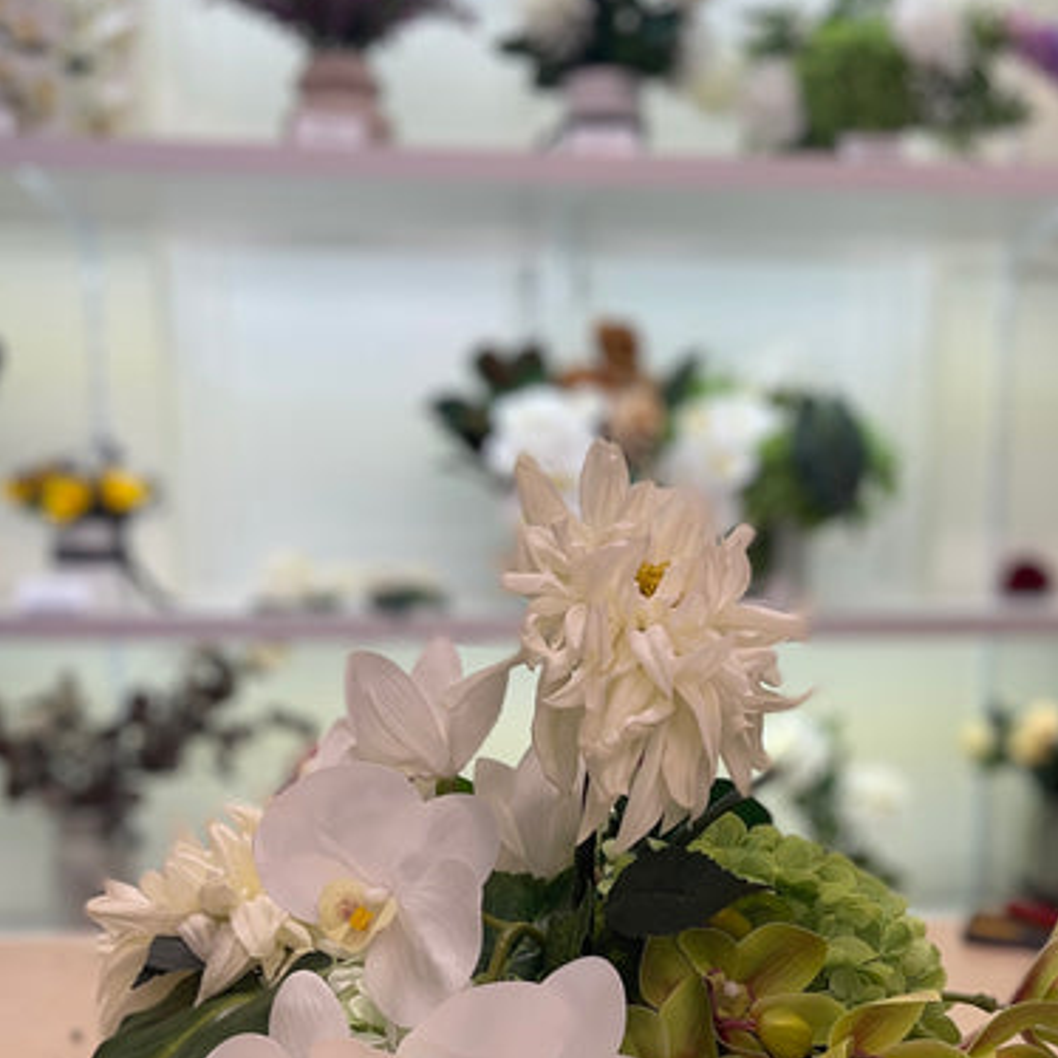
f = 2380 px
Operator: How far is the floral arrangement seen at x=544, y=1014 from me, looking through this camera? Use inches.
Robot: About 32.3 in.
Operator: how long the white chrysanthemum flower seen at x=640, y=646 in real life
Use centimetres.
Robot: About 13.5 cm.
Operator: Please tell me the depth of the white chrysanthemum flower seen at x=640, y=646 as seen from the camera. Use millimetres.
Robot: About 823 mm.
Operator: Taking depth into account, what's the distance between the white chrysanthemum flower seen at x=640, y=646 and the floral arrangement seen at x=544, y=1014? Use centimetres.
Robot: About 13.1 cm.
